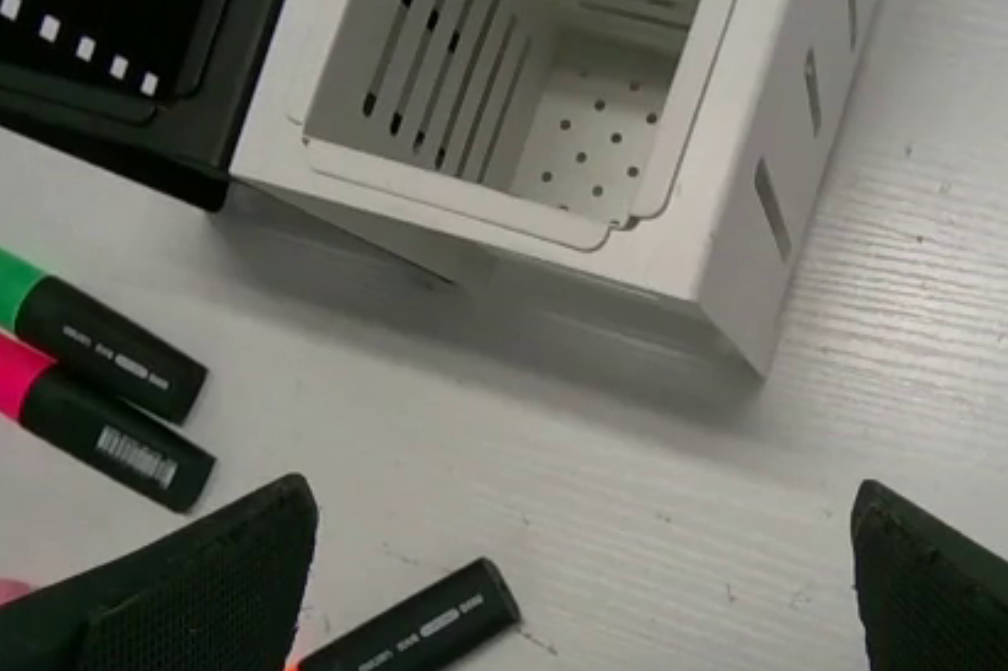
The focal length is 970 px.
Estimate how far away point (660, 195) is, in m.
0.18
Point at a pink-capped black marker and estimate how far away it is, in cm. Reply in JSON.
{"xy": [11, 377], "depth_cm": 35.0}
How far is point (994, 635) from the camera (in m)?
0.09
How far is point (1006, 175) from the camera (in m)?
0.29
